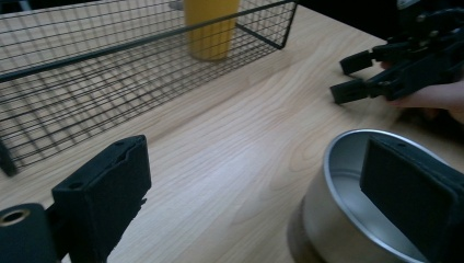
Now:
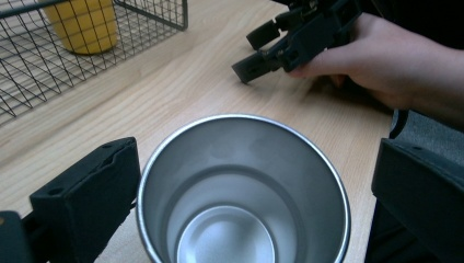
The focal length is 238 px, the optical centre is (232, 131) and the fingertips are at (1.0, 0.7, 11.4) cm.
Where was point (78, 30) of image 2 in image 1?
[208, 46]
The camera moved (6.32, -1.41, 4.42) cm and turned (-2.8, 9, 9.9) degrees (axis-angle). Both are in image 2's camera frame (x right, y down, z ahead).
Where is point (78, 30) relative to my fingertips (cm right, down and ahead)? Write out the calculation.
In image 1: (208, 46)
Lens distortion: small
With the camera's turn undone = (208, 46) rotated by (2.8, -9, -9.9) degrees = (152, 39)
Shift in x = 152 − 78 = 74 px
Pixels from centre = 152 − 232 = -80 px
Depth = (focal length × move right − pixels from centre × move ahead) ÷ shift = (238 × 6.32 − (-80) × 4.42) ÷ 74 = (1504.16 − (-353.6)) ÷ 74 = 1857.76 ÷ 74 = 25.1 cm
Right of the camera ≈ -16.4 cm
Down from the camera ≈ -10.8 cm
From the fingertips = (right, down, depth) − fingertips = (-16.4, -10.8, 25.1) − (1.0, 0.7, 11.4) = (-17.4, -11.5, 13.7) cm
Between the fingers? no
